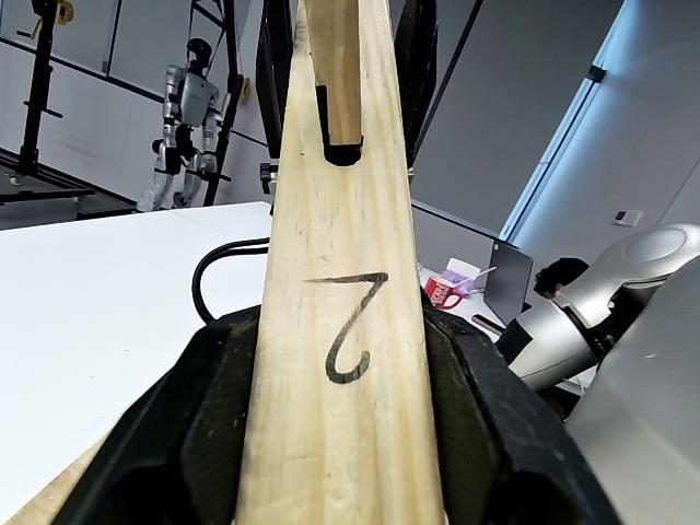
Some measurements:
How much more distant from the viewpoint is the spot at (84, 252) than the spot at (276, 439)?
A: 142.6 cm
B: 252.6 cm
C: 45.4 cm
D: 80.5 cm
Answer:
C: 45.4 cm
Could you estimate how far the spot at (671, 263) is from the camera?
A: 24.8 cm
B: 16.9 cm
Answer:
A: 24.8 cm
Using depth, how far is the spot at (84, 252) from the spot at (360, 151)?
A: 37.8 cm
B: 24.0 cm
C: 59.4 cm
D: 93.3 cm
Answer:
C: 59.4 cm
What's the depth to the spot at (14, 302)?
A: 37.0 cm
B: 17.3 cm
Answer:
A: 37.0 cm
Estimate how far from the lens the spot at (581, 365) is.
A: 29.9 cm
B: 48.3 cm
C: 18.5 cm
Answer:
A: 29.9 cm
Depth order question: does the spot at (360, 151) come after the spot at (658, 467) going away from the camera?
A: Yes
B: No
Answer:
B: No
